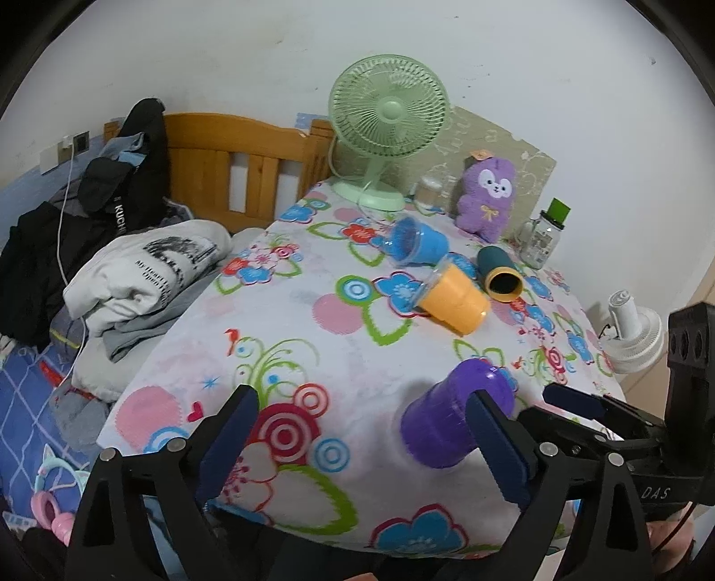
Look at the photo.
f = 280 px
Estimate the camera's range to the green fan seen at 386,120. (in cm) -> 39.0 centimetres
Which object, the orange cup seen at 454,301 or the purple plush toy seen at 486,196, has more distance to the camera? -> the purple plush toy
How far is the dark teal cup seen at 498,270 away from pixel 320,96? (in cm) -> 58.9 centimetres
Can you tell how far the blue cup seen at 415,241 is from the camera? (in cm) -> 37.0 centimetres
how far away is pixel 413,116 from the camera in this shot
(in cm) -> 38.9 centimetres
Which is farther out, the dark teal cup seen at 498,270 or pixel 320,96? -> pixel 320,96
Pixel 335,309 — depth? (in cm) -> 30.1 centimetres
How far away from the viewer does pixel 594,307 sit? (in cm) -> 75.8 centimetres
